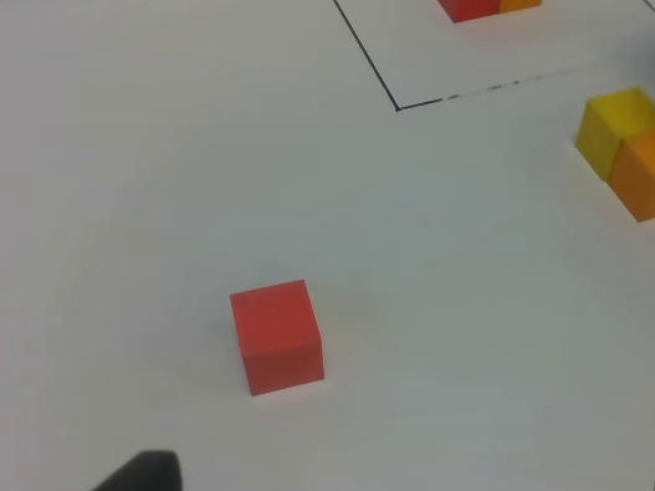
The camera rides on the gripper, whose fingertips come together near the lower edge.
How much farther forward along the tool axis is the yellow block at (619, 116) than the fingertips? Round it. Tell me briefly. -> The yellow block at (619, 116): 39 centimeters.
How far to the side of the end effector does the red block at (275, 317) lie? Round it. Answer in a sentence. -> My estimate is 7 centimeters to the left.
Distance from the jaw tips to the red block at (275, 317) along the approach axis? Round it. Answer in a sentence. -> That'd be 25 centimeters.
The yellow block at (619, 116) - right of the hand or not? Return a boolean. -> True
